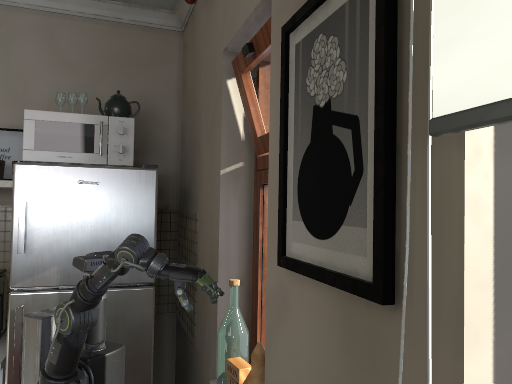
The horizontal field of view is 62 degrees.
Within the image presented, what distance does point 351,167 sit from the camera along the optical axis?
0.690 m

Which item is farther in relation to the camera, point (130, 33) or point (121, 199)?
point (130, 33)

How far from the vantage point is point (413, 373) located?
0.554m

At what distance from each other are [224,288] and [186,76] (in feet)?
4.275

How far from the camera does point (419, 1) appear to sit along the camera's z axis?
564 millimetres

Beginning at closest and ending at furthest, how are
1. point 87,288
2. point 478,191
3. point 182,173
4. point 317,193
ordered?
point 478,191, point 317,193, point 87,288, point 182,173

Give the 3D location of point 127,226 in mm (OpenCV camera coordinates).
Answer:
(-534, 143, 1757)

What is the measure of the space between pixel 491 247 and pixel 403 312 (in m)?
0.127

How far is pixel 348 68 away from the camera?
2.320 feet

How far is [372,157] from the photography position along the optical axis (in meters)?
0.635

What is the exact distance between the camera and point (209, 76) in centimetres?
178.5

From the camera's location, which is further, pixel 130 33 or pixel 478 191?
pixel 130 33

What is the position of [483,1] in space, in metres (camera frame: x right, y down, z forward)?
(0.215, -0.180, 0.399)

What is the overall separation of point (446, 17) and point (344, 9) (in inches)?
12.39

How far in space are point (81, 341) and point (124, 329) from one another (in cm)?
59.1

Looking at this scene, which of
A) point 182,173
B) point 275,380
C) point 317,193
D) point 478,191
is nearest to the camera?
point 478,191

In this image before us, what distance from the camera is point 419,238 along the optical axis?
551 mm

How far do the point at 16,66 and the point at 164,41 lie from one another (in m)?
0.789

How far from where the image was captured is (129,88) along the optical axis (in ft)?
7.807

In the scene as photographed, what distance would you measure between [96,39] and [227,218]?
4.714 feet

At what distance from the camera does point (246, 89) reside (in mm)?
1498

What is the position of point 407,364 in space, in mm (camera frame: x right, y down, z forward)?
(203, 231, 566)

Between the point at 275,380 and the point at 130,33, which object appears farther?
the point at 130,33
